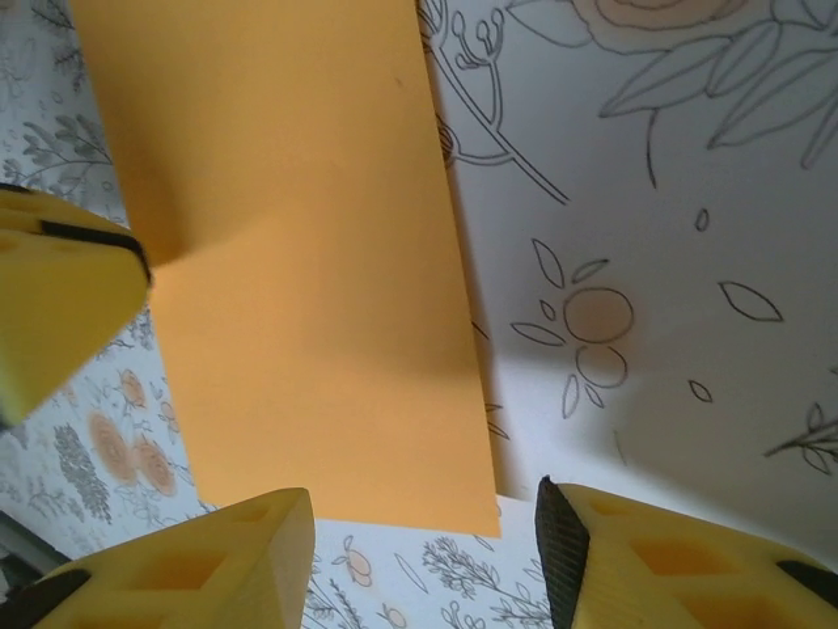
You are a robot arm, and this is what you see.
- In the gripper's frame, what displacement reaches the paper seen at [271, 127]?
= left: 1.5 inches, then up: 2.4 inches, then forward: 2.4 inches
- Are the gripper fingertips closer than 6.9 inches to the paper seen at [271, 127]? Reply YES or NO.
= YES
